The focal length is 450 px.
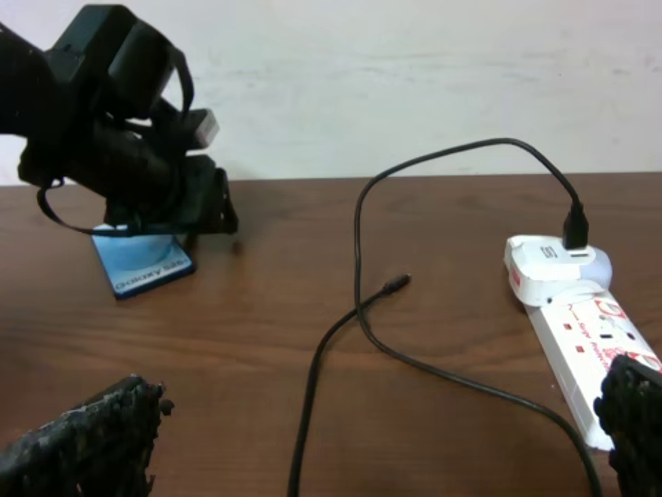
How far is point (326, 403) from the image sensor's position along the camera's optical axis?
0.299m

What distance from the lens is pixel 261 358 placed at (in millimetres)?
340

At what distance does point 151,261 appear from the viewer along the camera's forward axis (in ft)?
1.459

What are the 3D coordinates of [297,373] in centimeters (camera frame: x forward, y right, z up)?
(32.3, -2.4, -8.9)

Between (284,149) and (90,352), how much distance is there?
1.128ft

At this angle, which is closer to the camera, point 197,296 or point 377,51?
point 197,296

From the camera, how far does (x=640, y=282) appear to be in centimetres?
37.3

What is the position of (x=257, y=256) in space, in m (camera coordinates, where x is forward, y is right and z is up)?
(0.461, -0.074, -0.008)

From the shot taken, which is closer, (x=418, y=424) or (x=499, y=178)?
(x=418, y=424)

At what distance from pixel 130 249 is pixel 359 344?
0.267 metres

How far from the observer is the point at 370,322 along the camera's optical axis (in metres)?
0.362

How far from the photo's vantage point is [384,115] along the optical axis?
56.4 centimetres

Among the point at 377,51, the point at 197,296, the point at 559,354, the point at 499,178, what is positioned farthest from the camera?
the point at 499,178

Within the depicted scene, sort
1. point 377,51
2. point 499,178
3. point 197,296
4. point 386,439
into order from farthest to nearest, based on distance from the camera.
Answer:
point 499,178 → point 377,51 → point 197,296 → point 386,439

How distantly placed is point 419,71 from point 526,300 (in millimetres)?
325

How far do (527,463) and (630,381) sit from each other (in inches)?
7.92

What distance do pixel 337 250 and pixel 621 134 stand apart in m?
0.404

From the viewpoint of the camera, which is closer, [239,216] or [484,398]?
[484,398]

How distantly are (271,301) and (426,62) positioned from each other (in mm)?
341

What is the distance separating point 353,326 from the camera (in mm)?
361

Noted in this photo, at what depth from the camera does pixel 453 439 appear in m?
0.267

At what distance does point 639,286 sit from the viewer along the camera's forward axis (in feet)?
1.207

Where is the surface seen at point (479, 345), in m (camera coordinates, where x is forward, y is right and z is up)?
(0.329, 0.112, -0.073)
